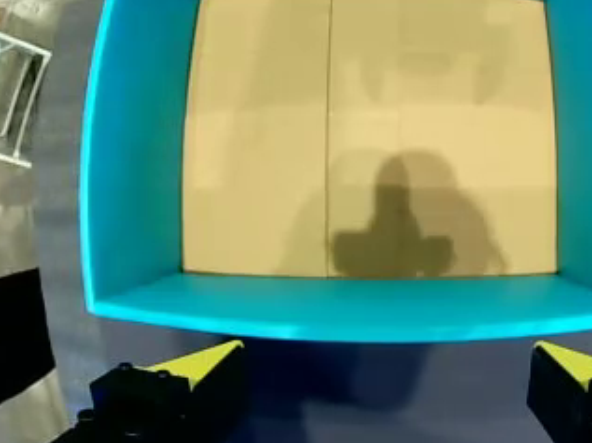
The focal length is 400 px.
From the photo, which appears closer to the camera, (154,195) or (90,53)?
(154,195)

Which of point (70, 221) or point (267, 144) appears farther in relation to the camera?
point (70, 221)

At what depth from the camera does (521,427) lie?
1.040 ft

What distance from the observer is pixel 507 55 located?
300mm

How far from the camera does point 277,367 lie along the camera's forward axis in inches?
14.55

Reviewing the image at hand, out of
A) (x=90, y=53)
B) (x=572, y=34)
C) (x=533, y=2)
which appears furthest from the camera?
(x=90, y=53)

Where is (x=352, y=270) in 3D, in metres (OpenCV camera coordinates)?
(0.048, 0.043, 0.344)

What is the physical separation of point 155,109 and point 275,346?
24.3 centimetres

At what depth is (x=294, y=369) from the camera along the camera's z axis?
14.40 inches

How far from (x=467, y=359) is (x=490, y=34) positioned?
1.010ft

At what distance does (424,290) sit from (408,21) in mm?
241

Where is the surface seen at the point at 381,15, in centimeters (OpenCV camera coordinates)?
(7.2, -19.1, 32.6)

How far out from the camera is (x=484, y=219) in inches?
12.40

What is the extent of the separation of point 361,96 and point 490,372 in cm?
28.6

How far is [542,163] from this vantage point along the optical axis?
0.299m

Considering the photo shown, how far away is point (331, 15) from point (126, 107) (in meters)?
0.203

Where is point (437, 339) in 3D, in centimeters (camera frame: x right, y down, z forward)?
(7.5, 6.6, 20.1)

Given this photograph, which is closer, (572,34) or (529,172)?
(572,34)

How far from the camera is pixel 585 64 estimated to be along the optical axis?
22.7 cm

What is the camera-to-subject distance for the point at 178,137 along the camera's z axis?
371 millimetres

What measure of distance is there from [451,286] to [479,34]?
231 mm

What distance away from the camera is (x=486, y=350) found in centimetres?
32.3

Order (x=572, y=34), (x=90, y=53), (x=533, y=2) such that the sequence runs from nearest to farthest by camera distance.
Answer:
(x=572, y=34)
(x=533, y=2)
(x=90, y=53)
